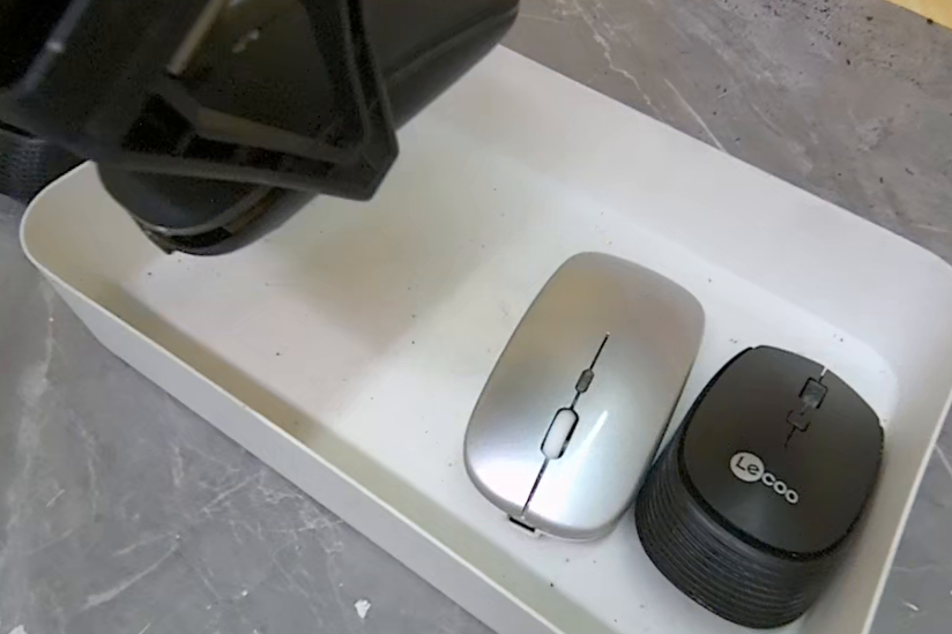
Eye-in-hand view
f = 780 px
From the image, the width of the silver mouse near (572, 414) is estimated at 5.6 centimetres.
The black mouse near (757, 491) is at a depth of 21.9 centimetres.
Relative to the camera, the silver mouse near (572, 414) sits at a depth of 24.3 centimetres.
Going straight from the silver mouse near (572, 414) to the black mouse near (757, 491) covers 5.8 centimetres.
